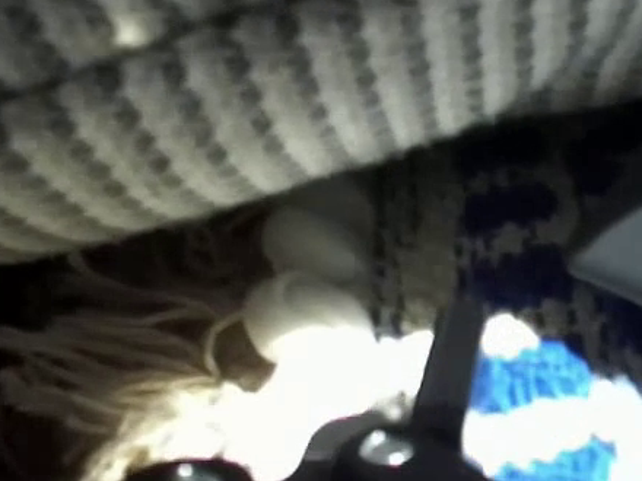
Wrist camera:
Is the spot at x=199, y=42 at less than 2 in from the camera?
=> no
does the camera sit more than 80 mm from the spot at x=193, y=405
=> yes
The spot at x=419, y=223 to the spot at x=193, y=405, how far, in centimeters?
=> Straight line: 5.1 cm.
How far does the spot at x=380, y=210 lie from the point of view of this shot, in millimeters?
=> About 197 mm from the camera.
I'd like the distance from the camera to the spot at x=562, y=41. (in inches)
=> Roughly 5.2 in from the viewpoint.
